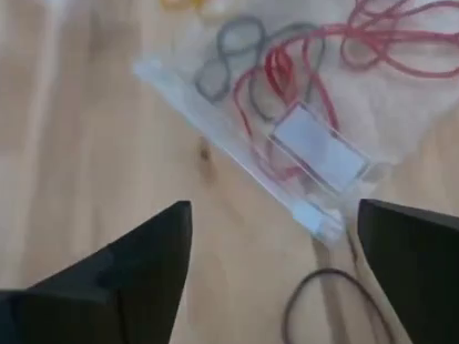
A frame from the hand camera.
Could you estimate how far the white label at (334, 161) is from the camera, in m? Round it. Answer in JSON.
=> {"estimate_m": 0.19}
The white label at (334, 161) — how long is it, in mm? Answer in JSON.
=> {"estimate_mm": 50}
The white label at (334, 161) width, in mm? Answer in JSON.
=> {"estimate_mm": 22}
